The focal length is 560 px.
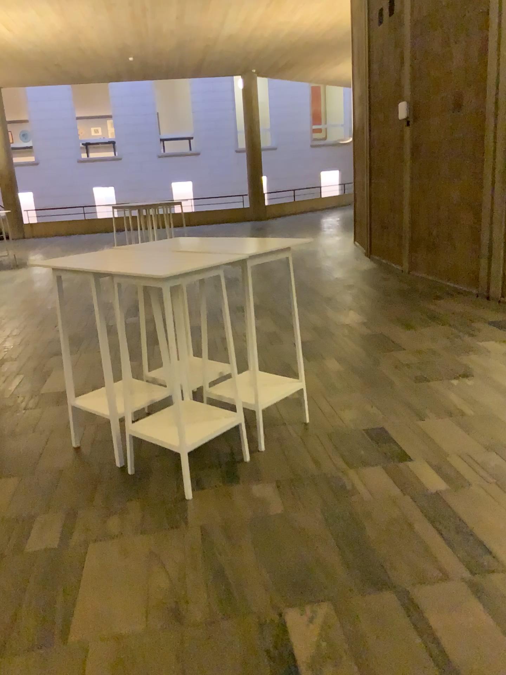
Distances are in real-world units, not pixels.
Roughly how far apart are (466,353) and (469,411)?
1150mm

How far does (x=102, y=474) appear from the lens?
3139 millimetres

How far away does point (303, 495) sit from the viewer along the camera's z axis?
110 inches

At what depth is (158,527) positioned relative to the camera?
2625 mm

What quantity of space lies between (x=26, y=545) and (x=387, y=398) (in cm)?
246

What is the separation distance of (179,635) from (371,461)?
1.48m

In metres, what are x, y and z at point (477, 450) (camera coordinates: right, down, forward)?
(1.26, 0.68, 3.13)

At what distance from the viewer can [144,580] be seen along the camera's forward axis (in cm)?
228

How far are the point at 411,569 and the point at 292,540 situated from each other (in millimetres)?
510

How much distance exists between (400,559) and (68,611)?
133 centimetres

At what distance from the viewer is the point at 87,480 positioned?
3.09 metres

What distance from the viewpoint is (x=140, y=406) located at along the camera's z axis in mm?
3385

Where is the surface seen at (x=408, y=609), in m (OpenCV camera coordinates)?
(0.57, 1.02, 2.04)

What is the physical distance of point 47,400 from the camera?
4340 millimetres

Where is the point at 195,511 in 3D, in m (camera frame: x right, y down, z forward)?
(-0.28, 0.88, 2.73)

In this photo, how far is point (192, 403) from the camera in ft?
10.8

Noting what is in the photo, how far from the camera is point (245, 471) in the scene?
3078 millimetres

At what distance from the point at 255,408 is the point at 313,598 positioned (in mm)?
1300
